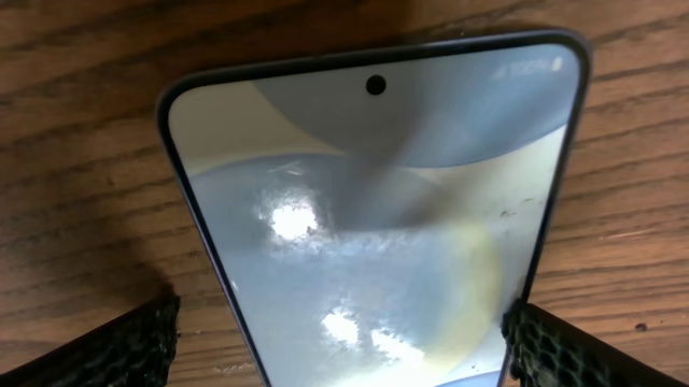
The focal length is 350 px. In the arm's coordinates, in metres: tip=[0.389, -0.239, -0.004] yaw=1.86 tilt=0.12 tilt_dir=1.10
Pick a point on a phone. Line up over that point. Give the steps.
Phone: pixel (369, 160)
Spot straight below the gripper: (341, 318)
Error right in the image ~ 0.006 m
Error up in the image ~ 0.047 m
Image right, in the arm's axes = (cos(yaw), sin(yaw)) = (cos(1.86), sin(1.86)) = (-0.285, 0.958)
Image up, in the arm's axes = (-sin(yaw), cos(yaw)) = (-0.958, -0.285)
Move = error right * image right + error up * image up = 0.006 * (-0.285, 0.958) + 0.047 * (-0.958, -0.285) = (-0.047, -0.008) m
Goal = tip + move = (0.389, -0.239) + (-0.047, -0.008) = (0.342, -0.247) m
Length of the move = sqrt((-0.047)**2 + (-0.008)**2) = 0.048 m
Lined up before the move (within 0.02 m)? 0.048 >= 0.02, so no
